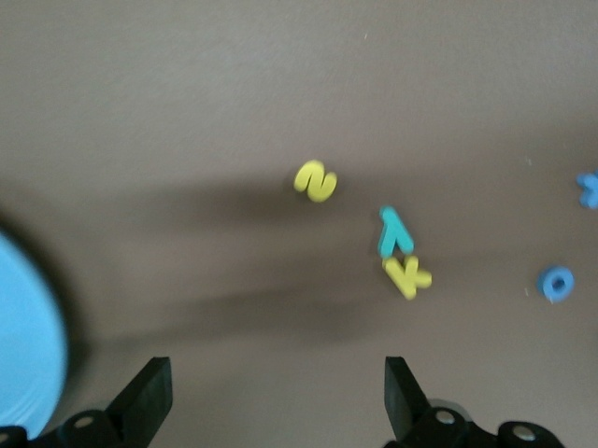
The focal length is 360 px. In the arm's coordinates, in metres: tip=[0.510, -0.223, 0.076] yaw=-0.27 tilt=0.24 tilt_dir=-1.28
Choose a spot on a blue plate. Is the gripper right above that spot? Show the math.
Blue plate: pixel (34, 361)
Going straight down, the gripper lands at: (270, 287)
Offset right in the image: about -0.146 m
Offset up in the image: about -0.029 m
Image right, in the arm's axes = (cos(yaw), sin(yaw)) = (cos(-0.27), sin(-0.27)) = (0.964, -0.267)
Image up, in the arm's axes = (-sin(yaw), cos(yaw)) = (0.267, 0.964)
Move = offset right * image right + offset up * image up = -0.146 * (0.964, -0.267) + (-0.029) * (0.267, 0.964) = (-0.148, 0.011) m
Goal = tip + move = (0.510, -0.223) + (-0.148, 0.011) = (0.362, -0.212) m
Distance to move = sqrt((-0.148)^2 + 0.011^2) = 0.148 m
Lined up (within 0.02 m)? 0.148 >= 0.02, so no
